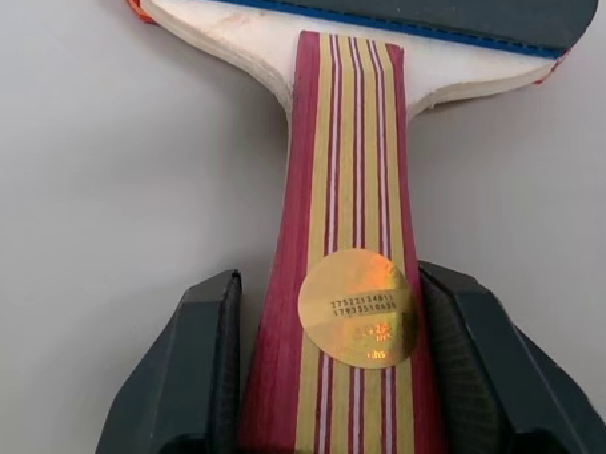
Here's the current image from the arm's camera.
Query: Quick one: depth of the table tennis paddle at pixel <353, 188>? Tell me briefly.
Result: Maybe 9.2cm.
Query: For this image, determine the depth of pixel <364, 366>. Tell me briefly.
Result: Roughly 7.6cm.
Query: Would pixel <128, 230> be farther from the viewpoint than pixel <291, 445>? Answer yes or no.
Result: yes
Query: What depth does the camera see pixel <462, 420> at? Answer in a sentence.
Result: That's 6.9cm.
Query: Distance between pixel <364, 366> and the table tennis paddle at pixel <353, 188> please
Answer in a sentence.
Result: They're about 3.1cm apart.
